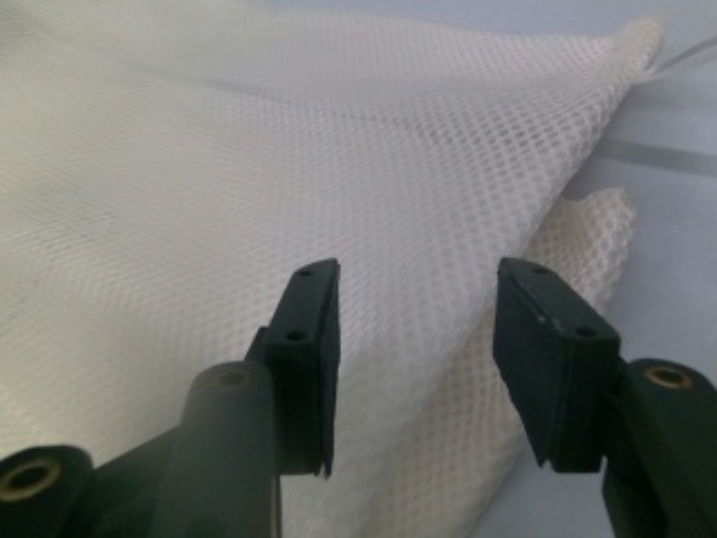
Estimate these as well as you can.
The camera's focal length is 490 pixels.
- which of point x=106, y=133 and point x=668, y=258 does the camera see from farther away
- point x=106, y=133
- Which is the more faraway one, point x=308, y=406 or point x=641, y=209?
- point x=641, y=209
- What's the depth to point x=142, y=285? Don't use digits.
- one hundred ninety-two millimetres
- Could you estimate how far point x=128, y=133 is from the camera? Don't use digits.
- two hundred sixty-five millimetres
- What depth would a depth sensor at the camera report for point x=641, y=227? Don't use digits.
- one hundred sixty-six millimetres
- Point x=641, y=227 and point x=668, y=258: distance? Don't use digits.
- fifteen millimetres
